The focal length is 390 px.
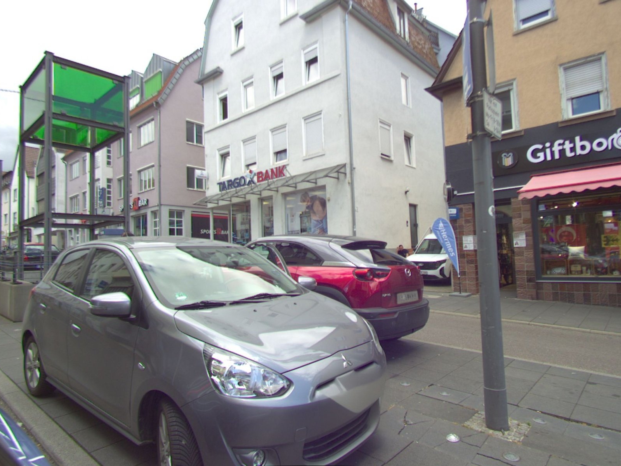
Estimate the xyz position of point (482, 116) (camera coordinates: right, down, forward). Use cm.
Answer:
(135, -89, 304)

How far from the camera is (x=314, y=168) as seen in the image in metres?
15.5

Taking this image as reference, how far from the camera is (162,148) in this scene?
24.3 metres

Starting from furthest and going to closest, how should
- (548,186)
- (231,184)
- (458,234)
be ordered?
(231,184) → (458,234) → (548,186)

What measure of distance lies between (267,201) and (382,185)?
5642mm

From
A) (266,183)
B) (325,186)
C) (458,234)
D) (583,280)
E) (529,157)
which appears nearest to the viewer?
(583,280)

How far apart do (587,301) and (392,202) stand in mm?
8501

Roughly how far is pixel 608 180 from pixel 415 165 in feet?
36.9

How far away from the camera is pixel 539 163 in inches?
405

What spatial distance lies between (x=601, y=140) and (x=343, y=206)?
7.90m

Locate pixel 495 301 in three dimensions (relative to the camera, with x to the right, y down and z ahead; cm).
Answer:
(498, 180, 1040)

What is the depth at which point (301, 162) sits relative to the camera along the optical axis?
52.6 ft

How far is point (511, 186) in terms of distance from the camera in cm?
1080

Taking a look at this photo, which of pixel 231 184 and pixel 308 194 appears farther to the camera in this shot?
pixel 231 184

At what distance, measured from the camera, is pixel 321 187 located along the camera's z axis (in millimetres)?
15520

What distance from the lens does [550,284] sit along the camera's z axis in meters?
10.2

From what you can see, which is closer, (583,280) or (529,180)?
(583,280)

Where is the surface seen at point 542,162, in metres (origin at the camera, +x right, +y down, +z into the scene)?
(6.14, -1.80, 10.22)

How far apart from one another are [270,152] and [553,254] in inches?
458

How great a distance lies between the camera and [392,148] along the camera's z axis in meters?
17.3

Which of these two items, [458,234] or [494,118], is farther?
[458,234]

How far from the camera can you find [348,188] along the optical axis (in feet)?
47.6

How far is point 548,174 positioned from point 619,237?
7.37 ft
